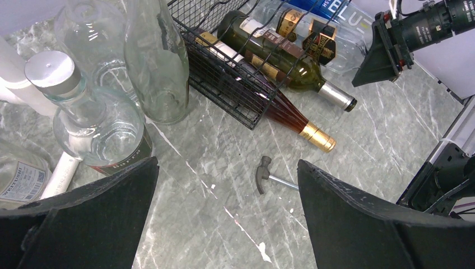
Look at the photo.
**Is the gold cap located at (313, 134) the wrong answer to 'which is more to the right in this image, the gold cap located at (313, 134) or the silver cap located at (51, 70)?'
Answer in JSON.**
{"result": "no"}

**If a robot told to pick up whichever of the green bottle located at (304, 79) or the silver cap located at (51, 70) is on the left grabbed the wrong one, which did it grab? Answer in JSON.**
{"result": "the green bottle"}

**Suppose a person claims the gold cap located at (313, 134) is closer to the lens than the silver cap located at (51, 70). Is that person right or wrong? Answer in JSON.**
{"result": "wrong"}

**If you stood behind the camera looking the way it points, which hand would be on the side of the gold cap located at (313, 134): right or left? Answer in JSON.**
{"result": "right"}

